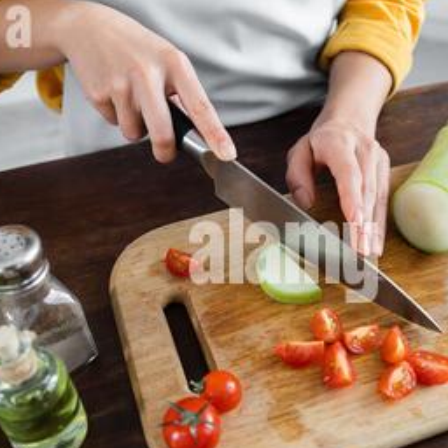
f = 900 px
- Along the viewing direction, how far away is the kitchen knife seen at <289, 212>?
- 72.7 centimetres
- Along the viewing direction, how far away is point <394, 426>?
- 65.7 centimetres
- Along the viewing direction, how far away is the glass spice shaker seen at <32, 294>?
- 64.6 centimetres
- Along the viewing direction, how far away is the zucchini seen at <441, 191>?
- 77.0 centimetres
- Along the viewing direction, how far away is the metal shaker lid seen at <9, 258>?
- 58.8 centimetres
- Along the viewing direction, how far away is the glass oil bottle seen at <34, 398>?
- 58.9 centimetres
